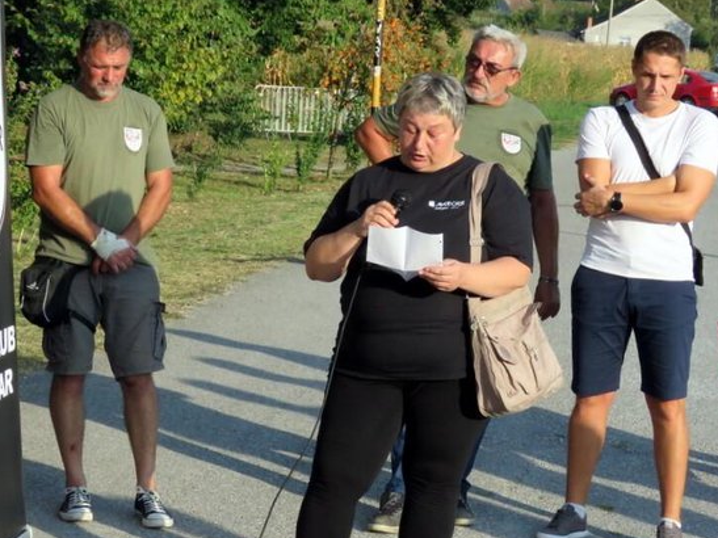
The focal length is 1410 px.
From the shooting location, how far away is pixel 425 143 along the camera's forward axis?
4179 mm

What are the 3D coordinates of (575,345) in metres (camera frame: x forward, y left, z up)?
(5.48, -0.84, -0.30)

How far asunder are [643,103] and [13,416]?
255 cm

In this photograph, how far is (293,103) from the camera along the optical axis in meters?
23.1

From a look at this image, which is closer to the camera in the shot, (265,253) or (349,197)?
(349,197)

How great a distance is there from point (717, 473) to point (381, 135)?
239cm

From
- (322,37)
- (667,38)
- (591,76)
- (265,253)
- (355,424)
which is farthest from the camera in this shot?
(591,76)

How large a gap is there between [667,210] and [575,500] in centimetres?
124

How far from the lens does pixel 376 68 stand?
16.2m

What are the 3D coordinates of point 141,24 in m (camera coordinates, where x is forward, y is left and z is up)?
(13.62, 2.10, 2.36)

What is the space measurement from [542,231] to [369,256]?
1855mm

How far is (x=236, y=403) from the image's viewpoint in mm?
7557

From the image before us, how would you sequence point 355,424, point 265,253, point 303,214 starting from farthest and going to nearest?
1. point 303,214
2. point 265,253
3. point 355,424

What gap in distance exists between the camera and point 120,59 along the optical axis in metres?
5.29

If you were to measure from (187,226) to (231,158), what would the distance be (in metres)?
7.55

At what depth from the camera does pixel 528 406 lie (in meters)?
4.38

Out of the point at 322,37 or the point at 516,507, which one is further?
the point at 322,37

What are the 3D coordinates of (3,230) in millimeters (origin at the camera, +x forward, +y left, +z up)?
(4557, 1146, 125)

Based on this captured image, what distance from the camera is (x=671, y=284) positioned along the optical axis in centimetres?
526

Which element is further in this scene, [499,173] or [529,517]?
[529,517]

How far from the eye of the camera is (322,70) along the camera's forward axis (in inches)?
808

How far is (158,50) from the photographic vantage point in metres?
13.9

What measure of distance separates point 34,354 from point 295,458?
2325mm
